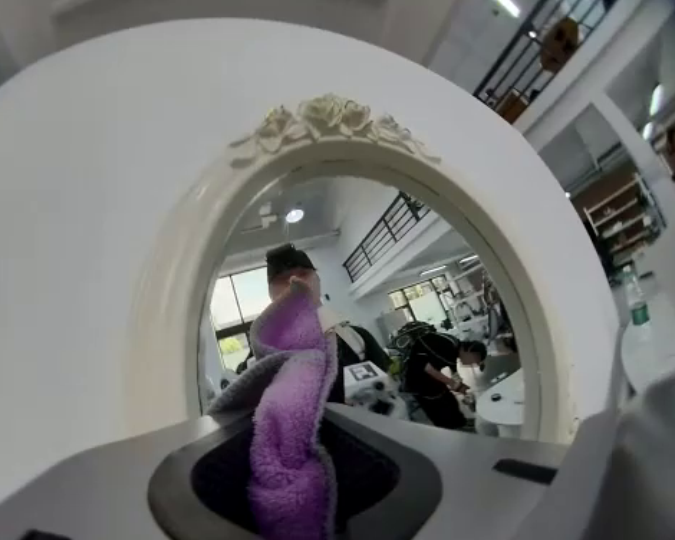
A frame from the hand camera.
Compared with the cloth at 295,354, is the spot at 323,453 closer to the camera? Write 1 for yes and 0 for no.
1

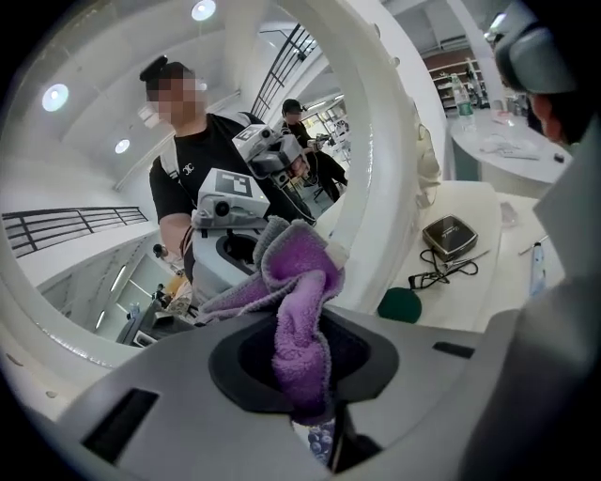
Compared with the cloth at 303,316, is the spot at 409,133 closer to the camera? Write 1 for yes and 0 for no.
0

